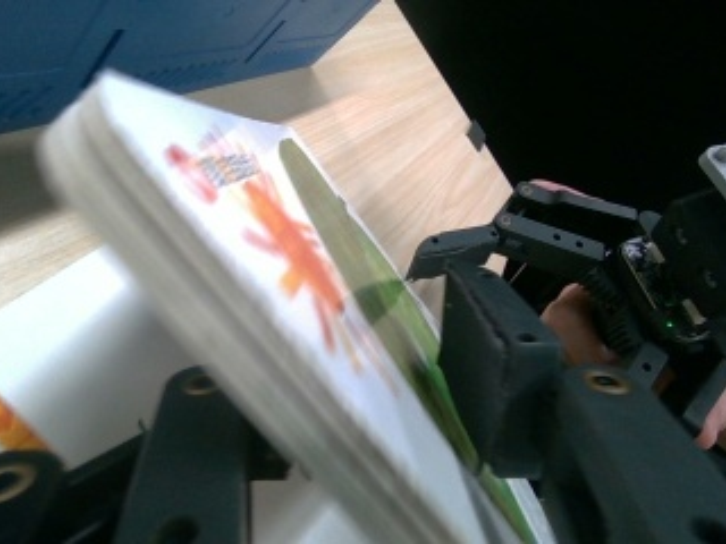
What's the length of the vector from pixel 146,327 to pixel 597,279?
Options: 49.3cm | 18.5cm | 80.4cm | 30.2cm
18.5cm
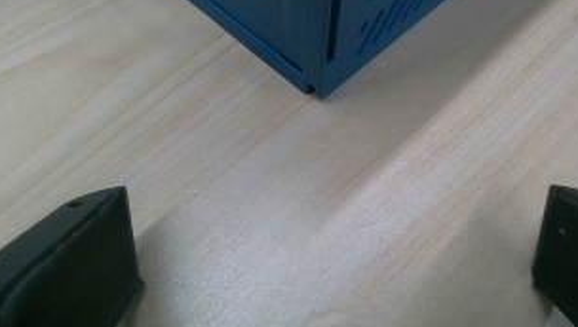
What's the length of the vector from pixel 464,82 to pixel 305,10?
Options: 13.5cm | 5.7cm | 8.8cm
5.7cm
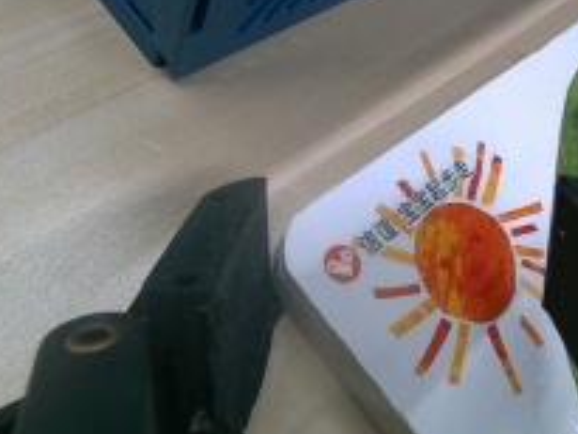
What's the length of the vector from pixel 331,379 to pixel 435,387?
1.9cm.
